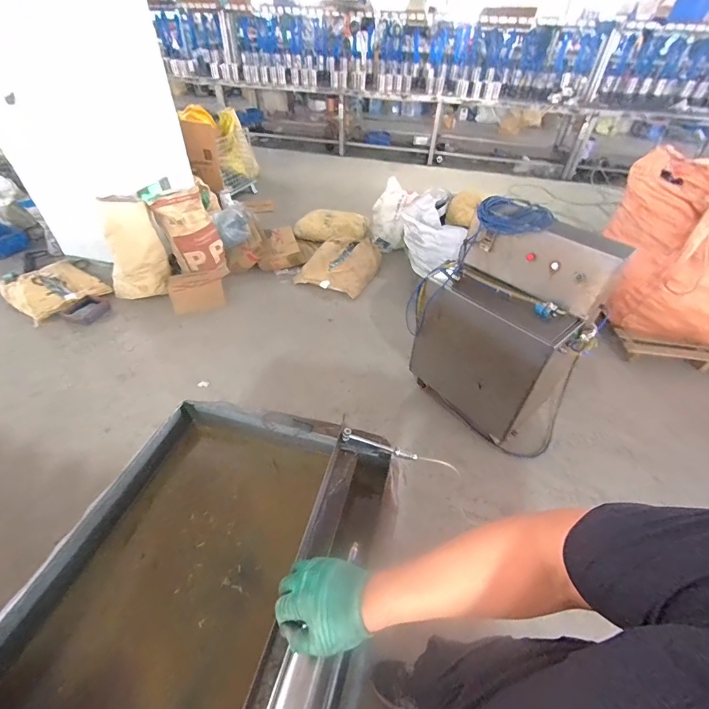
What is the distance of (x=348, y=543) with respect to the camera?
862 mm

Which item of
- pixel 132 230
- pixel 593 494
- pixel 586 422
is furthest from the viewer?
pixel 132 230

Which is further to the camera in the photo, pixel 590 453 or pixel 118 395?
pixel 118 395

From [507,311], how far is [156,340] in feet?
7.287

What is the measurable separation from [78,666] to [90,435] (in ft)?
4.589

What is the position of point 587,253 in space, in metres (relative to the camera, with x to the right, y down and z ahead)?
(0.848, -0.366, 1.293)

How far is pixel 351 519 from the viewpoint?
2.886 ft

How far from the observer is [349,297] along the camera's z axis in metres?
2.756

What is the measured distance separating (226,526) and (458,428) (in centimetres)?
128.1

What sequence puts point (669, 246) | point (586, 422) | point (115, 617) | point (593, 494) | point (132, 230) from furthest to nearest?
point (132, 230), point (669, 246), point (586, 422), point (593, 494), point (115, 617)

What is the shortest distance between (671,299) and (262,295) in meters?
2.720

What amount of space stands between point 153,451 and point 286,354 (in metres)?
1.563

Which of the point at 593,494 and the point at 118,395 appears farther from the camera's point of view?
the point at 118,395

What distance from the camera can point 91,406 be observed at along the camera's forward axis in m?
1.928

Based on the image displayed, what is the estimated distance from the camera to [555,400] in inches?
77.19

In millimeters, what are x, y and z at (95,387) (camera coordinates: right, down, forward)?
(-1489, 191, 2042)

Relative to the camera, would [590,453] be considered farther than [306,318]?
No

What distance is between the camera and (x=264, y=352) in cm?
237.1

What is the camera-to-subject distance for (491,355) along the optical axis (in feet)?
5.192

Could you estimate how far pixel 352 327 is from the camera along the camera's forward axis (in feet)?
8.497

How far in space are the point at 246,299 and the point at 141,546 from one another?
7.029 ft

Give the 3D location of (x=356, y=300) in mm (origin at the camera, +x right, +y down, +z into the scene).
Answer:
(12, -419, 2746)

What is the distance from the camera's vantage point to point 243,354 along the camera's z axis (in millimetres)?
2327
